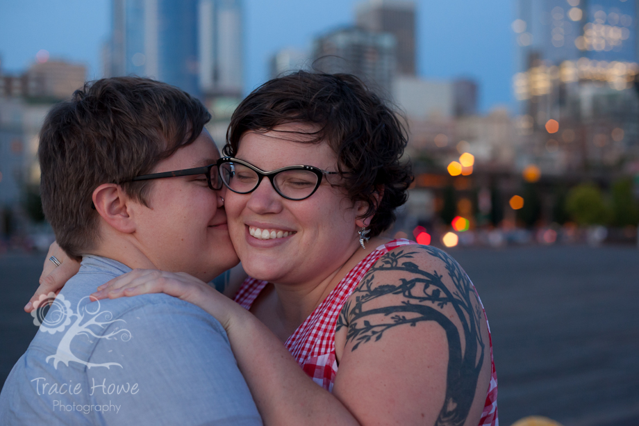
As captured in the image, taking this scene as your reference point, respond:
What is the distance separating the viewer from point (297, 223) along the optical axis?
78.7 inches

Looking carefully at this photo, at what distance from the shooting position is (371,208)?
84.7 inches

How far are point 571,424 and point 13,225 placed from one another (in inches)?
2178

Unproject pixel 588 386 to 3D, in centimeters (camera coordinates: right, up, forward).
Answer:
(322, -208, 626)

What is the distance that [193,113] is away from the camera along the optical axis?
6.32 feet

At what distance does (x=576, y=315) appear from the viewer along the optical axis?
10969 mm

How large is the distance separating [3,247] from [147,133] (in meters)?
39.7

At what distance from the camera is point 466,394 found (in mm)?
1560

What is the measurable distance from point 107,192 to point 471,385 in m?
1.35

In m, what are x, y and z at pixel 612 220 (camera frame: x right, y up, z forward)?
(31.76, -0.83, 56.81)

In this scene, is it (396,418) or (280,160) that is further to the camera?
(280,160)

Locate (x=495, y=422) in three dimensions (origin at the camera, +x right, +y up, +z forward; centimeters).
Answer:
(64, -76, 190)

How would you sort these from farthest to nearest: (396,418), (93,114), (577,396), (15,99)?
(577,396)
(15,99)
(93,114)
(396,418)

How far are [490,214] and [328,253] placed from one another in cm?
7111

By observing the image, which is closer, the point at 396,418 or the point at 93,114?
the point at 396,418

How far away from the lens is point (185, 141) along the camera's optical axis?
192cm

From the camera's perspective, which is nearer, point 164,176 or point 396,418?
point 396,418

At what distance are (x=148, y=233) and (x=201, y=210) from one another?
0.22 m

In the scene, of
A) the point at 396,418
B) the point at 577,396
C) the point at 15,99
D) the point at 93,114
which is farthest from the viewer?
the point at 577,396

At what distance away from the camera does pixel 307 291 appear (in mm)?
2164

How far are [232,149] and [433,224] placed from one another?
52.1 m

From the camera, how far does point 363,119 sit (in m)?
2.01

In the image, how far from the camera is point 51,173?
186 cm
